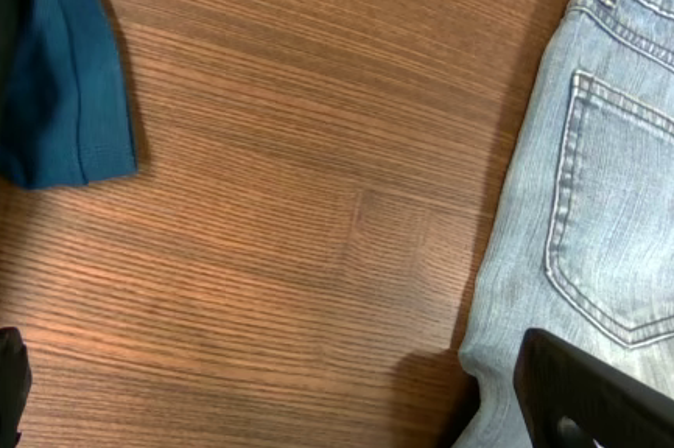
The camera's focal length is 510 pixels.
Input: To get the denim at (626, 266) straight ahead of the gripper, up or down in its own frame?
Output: down
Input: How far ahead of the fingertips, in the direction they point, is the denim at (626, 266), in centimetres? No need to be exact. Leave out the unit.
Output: 16
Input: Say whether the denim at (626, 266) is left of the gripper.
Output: No.
